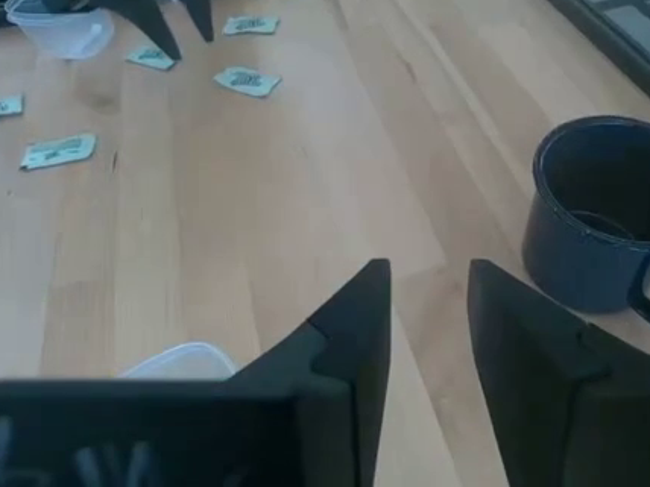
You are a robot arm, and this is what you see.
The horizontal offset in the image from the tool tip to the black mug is 157 millimeters to the right.
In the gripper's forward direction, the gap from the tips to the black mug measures 223 millimeters.
